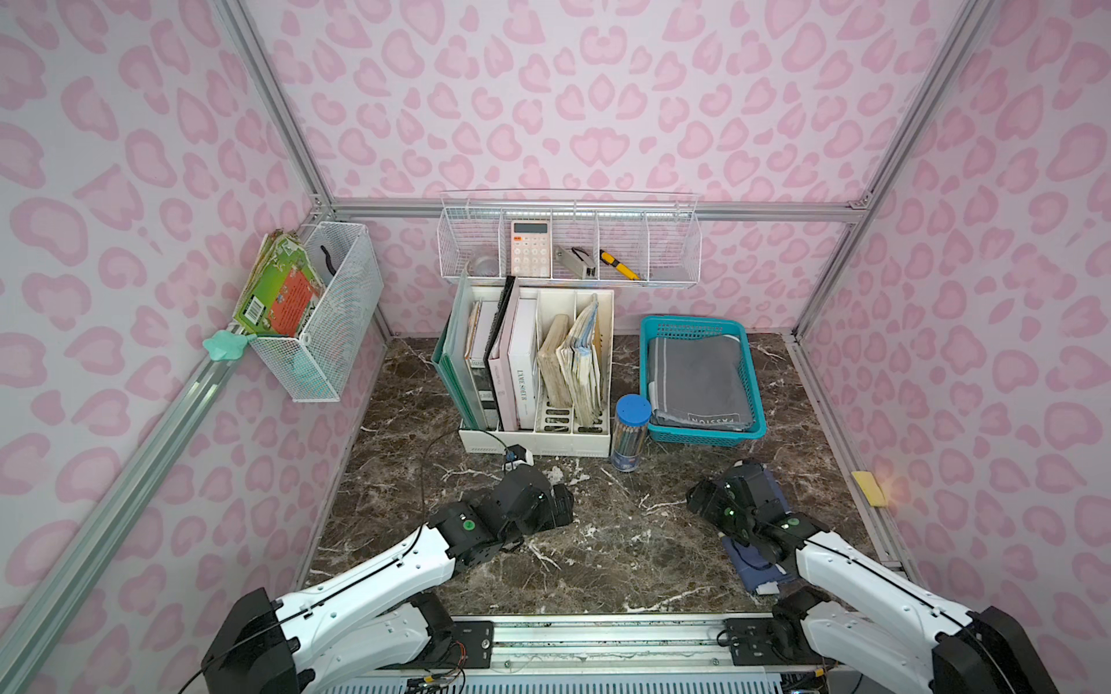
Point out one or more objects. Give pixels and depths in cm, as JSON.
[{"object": "grey pillowcase with white stripe", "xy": [694, 381], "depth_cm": 101.2}, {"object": "pink calculator", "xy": [530, 239], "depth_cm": 96.5}, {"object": "white file organiser", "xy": [544, 356], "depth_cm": 92.6}, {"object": "mint green clip", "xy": [221, 347], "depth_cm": 63.1}, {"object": "grey stapler", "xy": [574, 258], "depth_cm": 101.1}, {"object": "green red booklet", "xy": [284, 283], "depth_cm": 74.6}]
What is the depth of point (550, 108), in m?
0.839
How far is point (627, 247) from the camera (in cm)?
106.0
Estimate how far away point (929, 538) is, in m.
0.847
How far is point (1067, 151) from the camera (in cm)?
60.7
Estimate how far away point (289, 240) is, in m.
0.724
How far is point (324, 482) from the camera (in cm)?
98.5
